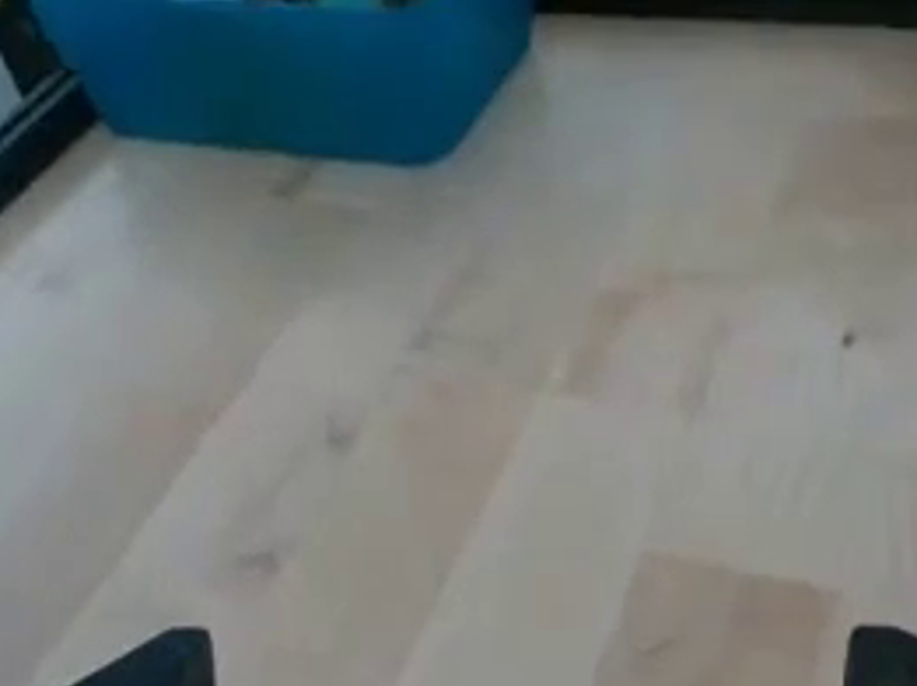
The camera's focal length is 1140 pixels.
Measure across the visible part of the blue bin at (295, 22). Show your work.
Real size ≈ 19.5 cm
Opposite edges: (40, 14), (530, 14)
Apparent size = 530 − 40 = 490 px
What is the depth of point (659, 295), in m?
0.362
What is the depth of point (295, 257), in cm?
40.9
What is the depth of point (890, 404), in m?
0.315
